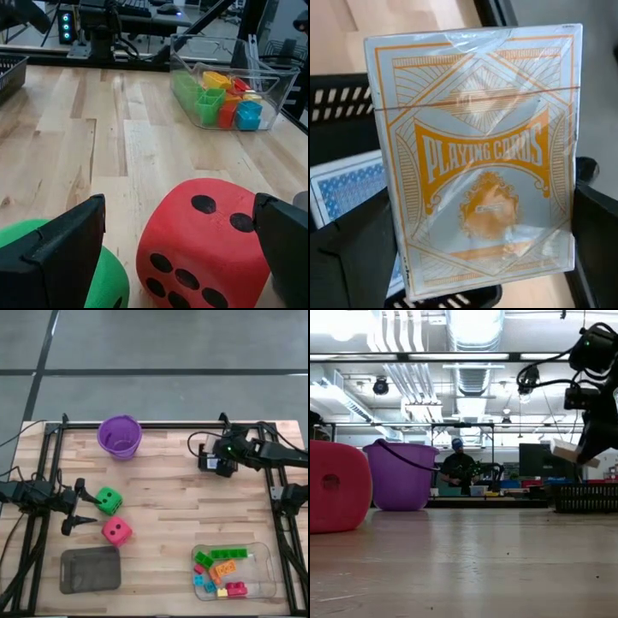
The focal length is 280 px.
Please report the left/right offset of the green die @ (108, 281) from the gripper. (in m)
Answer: 0.036 metres to the left.
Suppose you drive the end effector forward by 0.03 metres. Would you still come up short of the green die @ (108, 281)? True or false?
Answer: False.
